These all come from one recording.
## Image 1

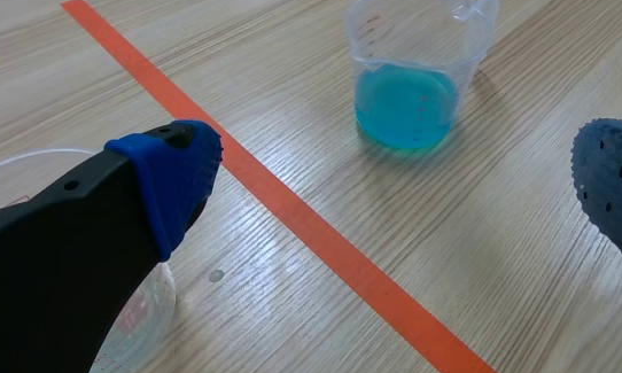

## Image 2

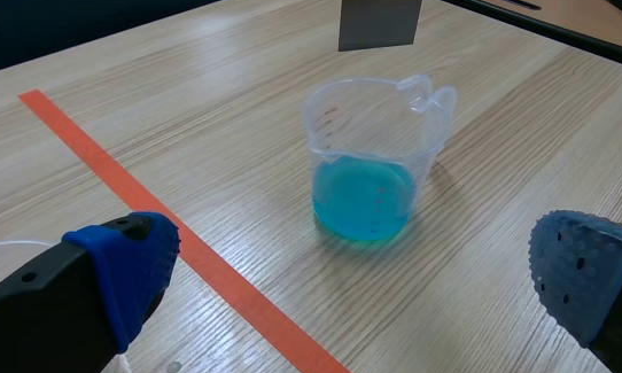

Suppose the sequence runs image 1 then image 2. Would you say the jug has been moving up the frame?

no

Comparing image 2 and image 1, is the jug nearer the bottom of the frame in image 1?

no

